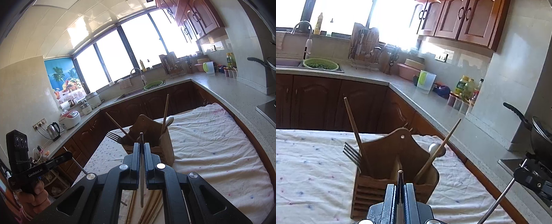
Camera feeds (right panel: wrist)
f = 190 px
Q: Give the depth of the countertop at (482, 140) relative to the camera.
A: The camera is 845 mm from the countertop at (482, 140).
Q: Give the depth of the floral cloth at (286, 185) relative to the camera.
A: The camera is 311 mm from the floral cloth at (286, 185).
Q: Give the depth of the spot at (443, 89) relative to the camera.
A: The camera is 1504 mm from the spot at (443, 89).
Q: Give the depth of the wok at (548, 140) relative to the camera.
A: The camera is 548 mm from the wok at (548, 140).
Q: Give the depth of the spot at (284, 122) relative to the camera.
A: The camera is 1124 mm from the spot at (284, 122).
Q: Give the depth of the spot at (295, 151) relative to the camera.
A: The camera is 426 mm from the spot at (295, 151).
